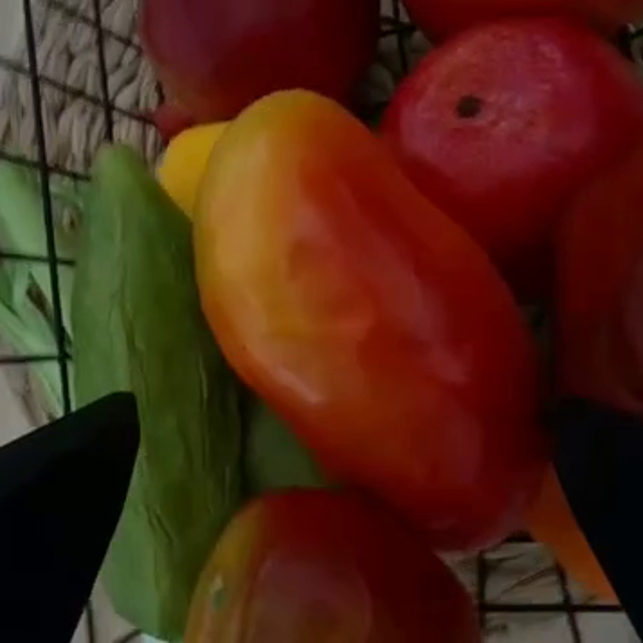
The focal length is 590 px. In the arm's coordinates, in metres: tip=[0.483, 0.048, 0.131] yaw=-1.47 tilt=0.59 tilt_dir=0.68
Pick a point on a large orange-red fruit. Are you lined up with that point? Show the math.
Large orange-red fruit: at (321, 573)
Spot straight below the gripper: (361, 425)
Offset right in the image ≈ -0.005 m
Offset up in the image ≈ -0.025 m
Image right, in the arm's axes = (cos(yaw), sin(yaw)) = (cos(-1.47), sin(-1.47)) = (0.101, -0.995)
Image up, in the arm's axes = (-sin(yaw), cos(yaw)) = (0.995, 0.101)
Move = offset right * image right + offset up * image up = -0.005 * (0.101, -0.995) + (-0.025) * (0.995, 0.101) = (-0.025, 0.002) m
New position = tip + move = (0.483, 0.048) + (-0.025, 0.002) = (0.458, 0.050) m
Length of the move = sqrt((-0.025)^2 + 0.002^2) = 0.025 m
Lined up (within 0.02 m)? 0.025 >= 0.02, so no
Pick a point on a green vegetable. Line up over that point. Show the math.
Green vegetable: at (148, 355)
Spot straight below the gripper: (361, 425)
Offset right in the image ≈ -0.049 m
Offset up in the image ≈ 0.015 m
Image right, in the arm's axes = (cos(yaw), sin(yaw)) = (cos(-1.47), sin(-1.47)) = (0.101, -0.995)
Image up, in the arm's axes = (-sin(yaw), cos(yaw)) = (0.995, 0.101)
Move = offset right * image right + offset up * image up = -0.049 * (0.101, -0.995) + 0.015 * (0.995, 0.101) = (0.010, 0.050) m
New position = tip + move = (0.483, 0.048) + (0.010, 0.050) = (0.493, 0.098) m
Length of the move = sqrt(0.010^2 + 0.050^2) = 0.051 m
Lined up before the move (within 0.02 m)? 0.051 >= 0.02, so no
